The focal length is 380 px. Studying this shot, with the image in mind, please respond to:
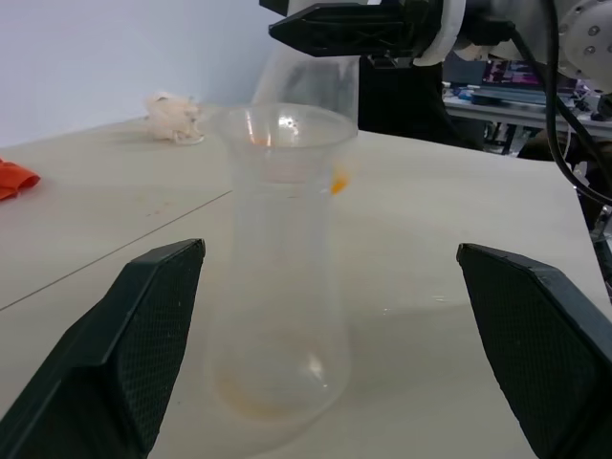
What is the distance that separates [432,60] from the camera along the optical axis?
9.10 inches

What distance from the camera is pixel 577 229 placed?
0.411 meters

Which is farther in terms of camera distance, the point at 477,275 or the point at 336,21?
the point at 336,21

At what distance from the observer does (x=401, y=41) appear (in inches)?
8.63

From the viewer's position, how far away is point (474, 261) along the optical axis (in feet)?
0.313

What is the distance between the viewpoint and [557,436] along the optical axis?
0.064 meters

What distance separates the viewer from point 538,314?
69mm

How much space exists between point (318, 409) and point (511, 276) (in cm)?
14.7

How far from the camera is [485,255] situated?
3.53 inches

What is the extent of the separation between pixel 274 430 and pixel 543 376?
14.8 cm

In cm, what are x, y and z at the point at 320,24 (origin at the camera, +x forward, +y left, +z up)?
(20.9, -0.8, 11.5)

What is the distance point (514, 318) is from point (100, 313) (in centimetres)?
7.8

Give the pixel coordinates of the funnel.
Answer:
(282, 119)

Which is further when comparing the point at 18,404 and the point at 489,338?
the point at 489,338

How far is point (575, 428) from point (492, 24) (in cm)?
23.7

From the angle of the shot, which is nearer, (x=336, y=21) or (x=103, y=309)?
(x=103, y=309)

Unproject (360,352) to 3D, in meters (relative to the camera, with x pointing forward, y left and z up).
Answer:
(0.230, -0.033, -0.074)

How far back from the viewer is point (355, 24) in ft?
0.690
